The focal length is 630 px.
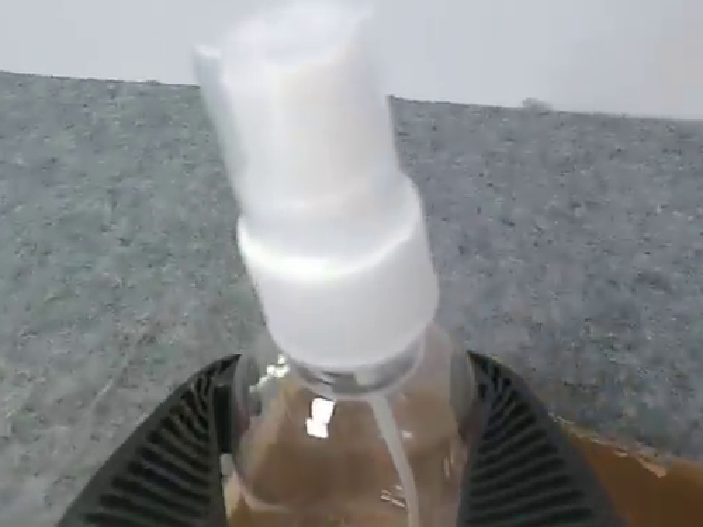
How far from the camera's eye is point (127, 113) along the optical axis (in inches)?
16.38

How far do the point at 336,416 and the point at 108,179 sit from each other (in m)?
0.32

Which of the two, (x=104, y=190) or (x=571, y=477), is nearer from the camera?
(x=571, y=477)

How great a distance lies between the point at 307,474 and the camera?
0.341 feet

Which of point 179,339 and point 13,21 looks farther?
point 13,21

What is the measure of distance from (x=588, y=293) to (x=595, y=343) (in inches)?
1.11

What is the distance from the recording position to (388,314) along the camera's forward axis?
86 mm

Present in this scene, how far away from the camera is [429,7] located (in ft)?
1.19

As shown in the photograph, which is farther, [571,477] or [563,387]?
[563,387]

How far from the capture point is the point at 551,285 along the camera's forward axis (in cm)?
30.9

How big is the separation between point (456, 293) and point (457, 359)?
0.21 m

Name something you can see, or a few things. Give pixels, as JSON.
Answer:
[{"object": "clear spray bottle", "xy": [328, 468]}]

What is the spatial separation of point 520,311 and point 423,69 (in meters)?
0.18

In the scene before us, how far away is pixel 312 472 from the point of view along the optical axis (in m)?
0.10

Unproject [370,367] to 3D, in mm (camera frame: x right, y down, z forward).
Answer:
(3, 15, 93)

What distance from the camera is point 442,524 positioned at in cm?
10.7

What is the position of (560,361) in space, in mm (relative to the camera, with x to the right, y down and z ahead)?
(94, 44, 284)

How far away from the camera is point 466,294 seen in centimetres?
31.2
